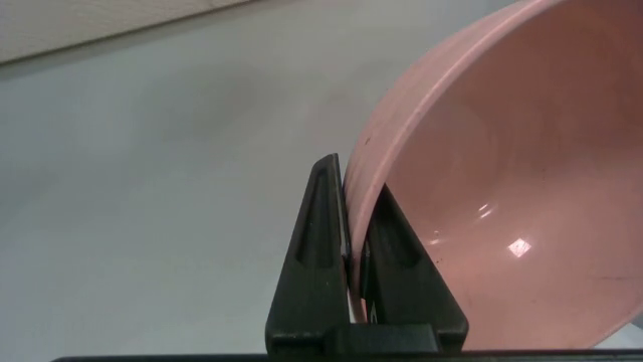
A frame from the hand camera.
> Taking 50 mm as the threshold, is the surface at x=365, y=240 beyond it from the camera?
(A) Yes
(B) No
(A) Yes
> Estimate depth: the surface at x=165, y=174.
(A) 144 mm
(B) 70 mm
(A) 144 mm
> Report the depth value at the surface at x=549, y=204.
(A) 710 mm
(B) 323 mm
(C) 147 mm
(C) 147 mm
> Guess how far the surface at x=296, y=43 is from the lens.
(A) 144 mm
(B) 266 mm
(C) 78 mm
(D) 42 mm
(A) 144 mm
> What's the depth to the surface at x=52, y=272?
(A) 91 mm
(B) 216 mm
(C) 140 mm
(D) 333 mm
(C) 140 mm
